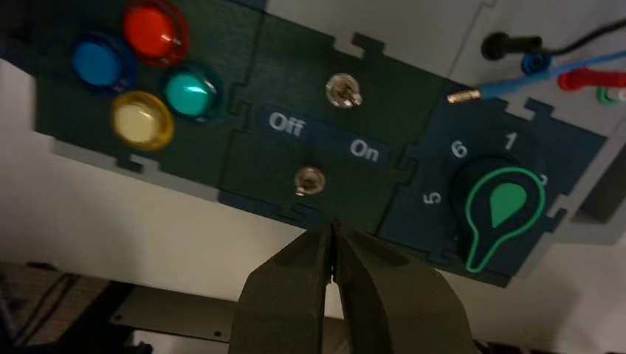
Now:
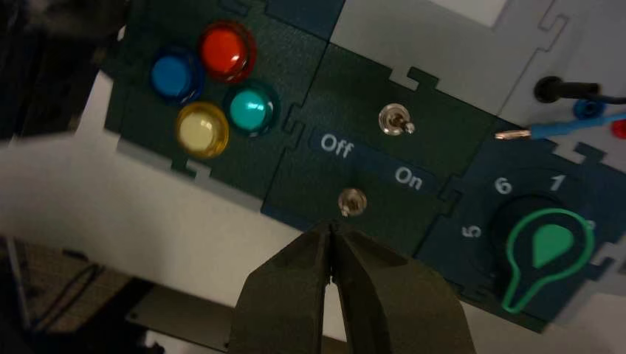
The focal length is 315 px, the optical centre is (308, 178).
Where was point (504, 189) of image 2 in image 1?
[460, 153]
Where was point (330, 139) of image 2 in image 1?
[279, 117]
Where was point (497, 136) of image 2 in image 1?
[448, 99]
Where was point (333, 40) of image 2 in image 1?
[268, 9]
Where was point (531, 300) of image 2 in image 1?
[494, 258]
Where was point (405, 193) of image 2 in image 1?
[362, 166]
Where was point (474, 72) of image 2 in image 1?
[420, 34]
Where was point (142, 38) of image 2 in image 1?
[55, 23]
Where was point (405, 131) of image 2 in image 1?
[353, 103]
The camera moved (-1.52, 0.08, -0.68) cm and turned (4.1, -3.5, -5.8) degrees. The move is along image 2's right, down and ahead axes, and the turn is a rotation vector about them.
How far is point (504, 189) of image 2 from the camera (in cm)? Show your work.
Same point in image 1: (460, 153)
Lens distortion: small
Without the rotation = (460, 153) rotated by (-4.1, 3.5, 5.8) degrees = (485, 192)
Shift in x = 485 − 504 = -19 px
Pixels from centre = 485 − 308 = 177 px
Depth = (focal length × move right − pixels from centre × move ahead) / shift = (315 × (-1.52) − 177 × (-0.68)) / (-19) = (-478.8 − (-120.36)) / (-19) = -358.44 / (-19) = 18.9 cm
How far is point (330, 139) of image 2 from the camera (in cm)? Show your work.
Same point in image 1: (279, 117)
Lens distortion: small
Without the rotation = (279, 117) rotated by (-4.1, 3.5, 5.8) degrees = (304, 139)
Shift in x = 304 − 330 = -26 px
Pixels from centre = 304 − 308 = -4 px
Depth = (focal length × move right − pixels from centre × move ahead) / shift = (315 × (-1.52) − (-4) × (-0.68)) / (-26) = (-478.8 − 2.72) / (-26) = -481.52 / (-26) = 18.5 cm
